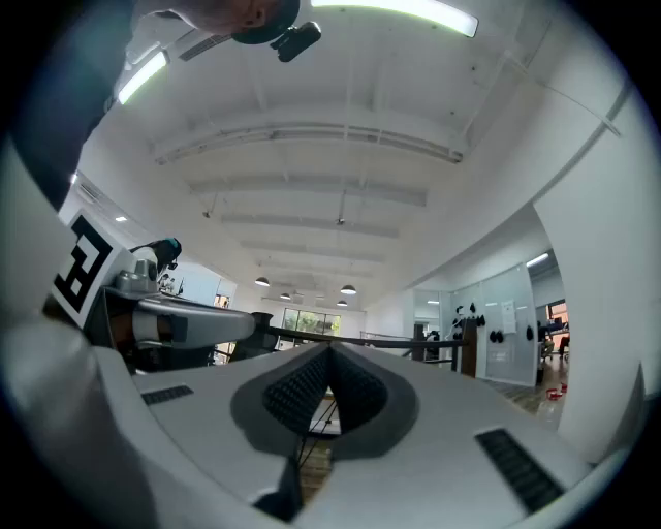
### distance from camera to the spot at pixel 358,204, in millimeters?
3490 mm

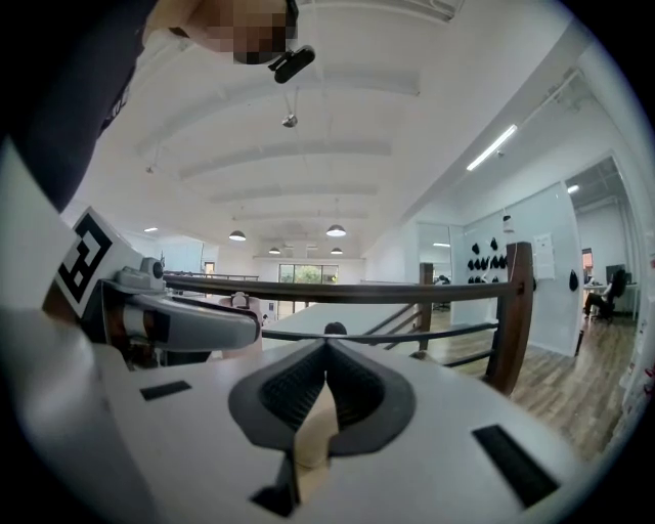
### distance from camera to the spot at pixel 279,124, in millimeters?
2258 mm

